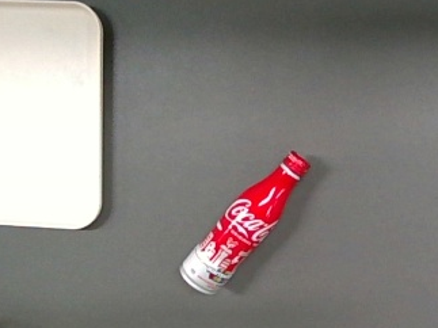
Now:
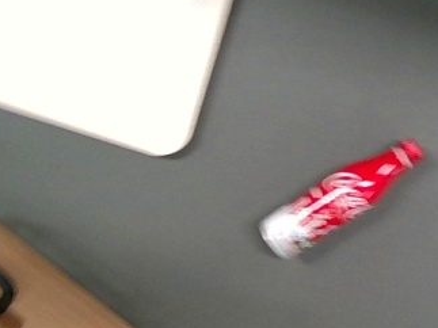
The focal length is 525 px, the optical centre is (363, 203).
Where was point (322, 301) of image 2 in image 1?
[261, 325]
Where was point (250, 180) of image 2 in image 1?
[165, 230]
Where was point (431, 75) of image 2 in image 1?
[302, 86]
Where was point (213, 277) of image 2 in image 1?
[157, 327]
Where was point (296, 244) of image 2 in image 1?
[211, 279]
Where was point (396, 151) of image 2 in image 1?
[282, 166]
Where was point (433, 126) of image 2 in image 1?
[317, 133]
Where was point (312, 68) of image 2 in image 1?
[192, 111]
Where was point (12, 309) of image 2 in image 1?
out of view
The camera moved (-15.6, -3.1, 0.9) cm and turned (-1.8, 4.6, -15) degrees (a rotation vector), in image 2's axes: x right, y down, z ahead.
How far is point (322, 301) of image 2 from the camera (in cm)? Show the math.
Same point in image 1: (261, 325)
Lens distortion: small
With the camera's turn undone = (261, 325) rotated by (1.8, -4.6, 15) degrees = (191, 274)
Parallax in x = 191 - 322 = -131 px
Pixels from centre = 191 - 363 = -172 px
Depth = (focal length * move right - pixels from centre * move ahead) / parallax = (525 * (-15.6) - (-172) * 0.9) / (-131) = (-8190 - (-154.8)) / (-131) = -8035.2 / (-131) = 61.3 cm
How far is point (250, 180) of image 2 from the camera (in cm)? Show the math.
Same point in image 1: (165, 230)
Lens distortion: small
With the camera's turn undone = (165, 230) rotated by (1.8, -4.6, 15) degrees = (118, 155)
Parallax in x = 118 - 250 = -132 px
Pixels from centre = 118 - 363 = -245 px
Depth = (focal length * move right - pixels from centre * move ahead) / parallax = (525 * (-15.6) - (-245) * 0.9) / (-132) = (-8190 - (-220.5)) / (-132) = -7969.5 / (-132) = 60.4 cm
